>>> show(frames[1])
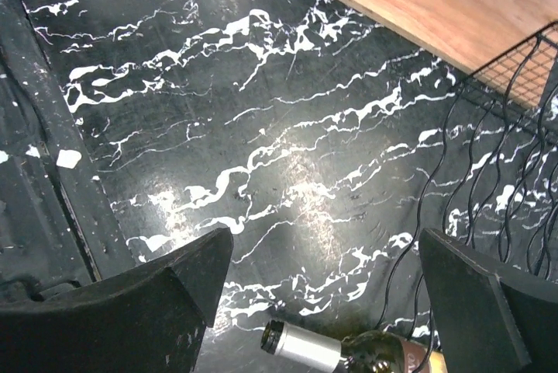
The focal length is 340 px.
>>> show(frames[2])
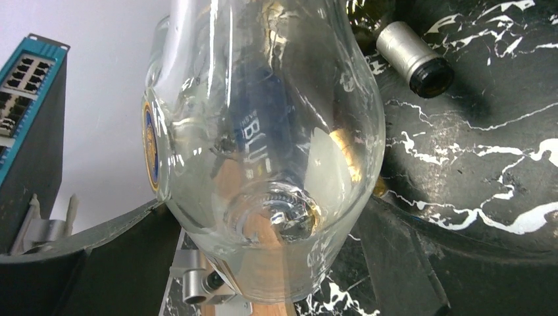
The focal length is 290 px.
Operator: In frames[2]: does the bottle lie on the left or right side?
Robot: right
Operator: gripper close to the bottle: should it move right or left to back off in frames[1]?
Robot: left
